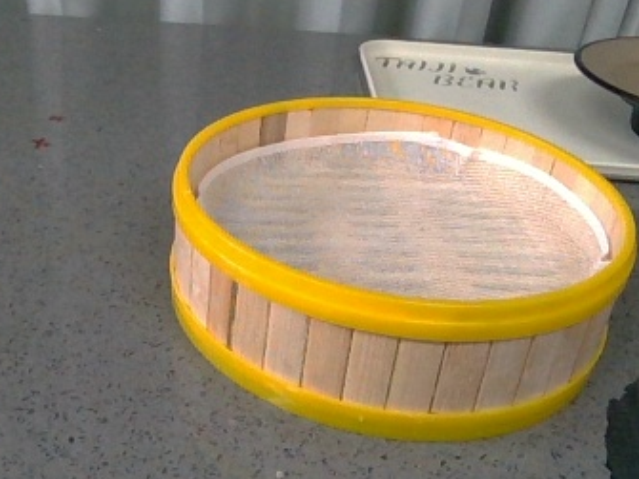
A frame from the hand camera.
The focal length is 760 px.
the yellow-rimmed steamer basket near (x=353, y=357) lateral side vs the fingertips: right
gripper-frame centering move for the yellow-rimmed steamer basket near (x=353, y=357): right by 47 mm, down by 113 mm
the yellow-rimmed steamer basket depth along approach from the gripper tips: 166 mm
